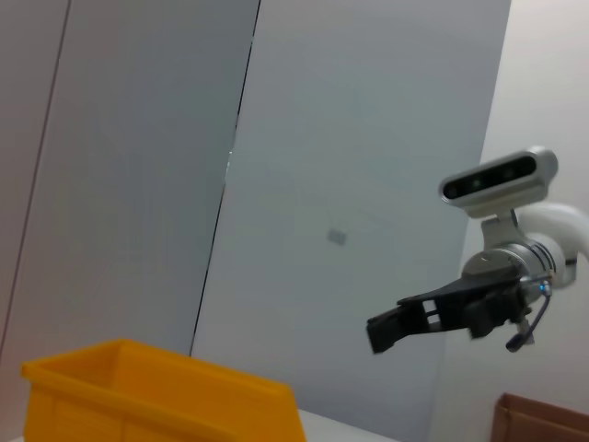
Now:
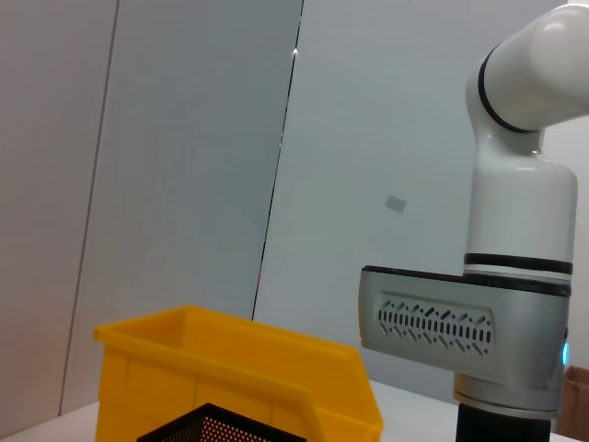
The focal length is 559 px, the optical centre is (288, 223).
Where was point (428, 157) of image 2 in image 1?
[369, 193]
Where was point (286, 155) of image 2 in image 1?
[232, 185]
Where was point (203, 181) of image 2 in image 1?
[146, 211]
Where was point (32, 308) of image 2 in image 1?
out of view
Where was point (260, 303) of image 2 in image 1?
[201, 332]
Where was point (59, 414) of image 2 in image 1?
out of view
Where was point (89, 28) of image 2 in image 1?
[33, 59]
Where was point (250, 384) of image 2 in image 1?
[179, 425]
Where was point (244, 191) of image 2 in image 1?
[188, 221]
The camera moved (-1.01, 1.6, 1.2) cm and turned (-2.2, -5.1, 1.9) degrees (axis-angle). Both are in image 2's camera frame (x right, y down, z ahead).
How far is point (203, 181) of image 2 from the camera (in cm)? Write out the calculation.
Match in image 1: (146, 211)
Lens distortion: small
Corrected for the turn = (146, 211) rotated by (2.2, 5.1, -1.9) degrees = (197, 194)
Disparity in y = 194 − 181 = 13 px
Pixels from centre = 194 − 223 = -29 px
Depth = (focal length × move down − pixels from centre × move ahead) ÷ disparity = (559 × 1.6 − (-29) × 1.2) ÷ 13 = (894.4 − (-34.8)) ÷ 13 = 929.2 ÷ 13 = 71.5 cm
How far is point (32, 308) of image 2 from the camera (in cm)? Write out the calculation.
Match in image 1: out of view, so can't triangulate
Depth by eye ≈ 49.7 cm
